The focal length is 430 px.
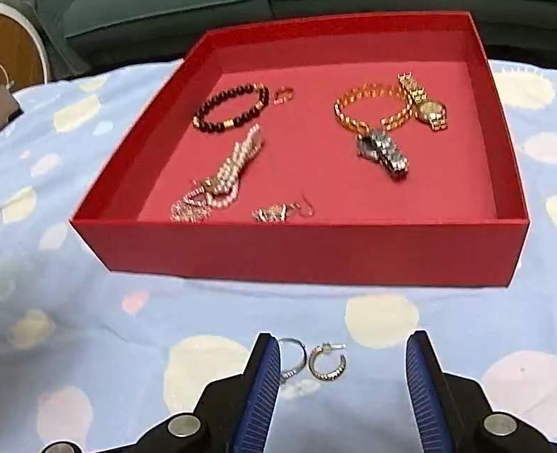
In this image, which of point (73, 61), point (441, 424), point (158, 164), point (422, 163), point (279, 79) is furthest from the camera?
point (73, 61)

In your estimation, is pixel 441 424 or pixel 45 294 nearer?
pixel 441 424

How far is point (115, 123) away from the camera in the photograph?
1.351 feet

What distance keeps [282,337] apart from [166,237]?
7.8 cm

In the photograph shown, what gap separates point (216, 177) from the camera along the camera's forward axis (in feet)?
0.941

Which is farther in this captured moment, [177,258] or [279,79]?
[279,79]

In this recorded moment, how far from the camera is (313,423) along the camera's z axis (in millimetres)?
176

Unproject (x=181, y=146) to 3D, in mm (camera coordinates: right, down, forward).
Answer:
(-80, -65, 344)

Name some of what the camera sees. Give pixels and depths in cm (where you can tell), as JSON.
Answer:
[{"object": "pearl strand", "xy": [229, 173]}, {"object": "gold watch", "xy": [425, 108], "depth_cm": 29.4}, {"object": "dark bead bracelet", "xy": [229, 108]}, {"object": "silver watch", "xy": [384, 152], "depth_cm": 25.9}, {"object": "gold bracelet", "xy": [365, 103]}]

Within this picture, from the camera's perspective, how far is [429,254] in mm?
185

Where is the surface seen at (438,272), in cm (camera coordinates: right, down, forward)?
(7.5, 2.2, 19.3)

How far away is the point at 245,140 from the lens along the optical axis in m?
0.297

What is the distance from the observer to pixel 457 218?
231 millimetres

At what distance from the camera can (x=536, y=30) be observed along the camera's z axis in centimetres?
71.1

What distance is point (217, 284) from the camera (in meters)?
0.239

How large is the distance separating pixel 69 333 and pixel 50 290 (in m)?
0.048

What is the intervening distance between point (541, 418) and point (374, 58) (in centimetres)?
32.0

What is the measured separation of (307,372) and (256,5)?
2.963 feet
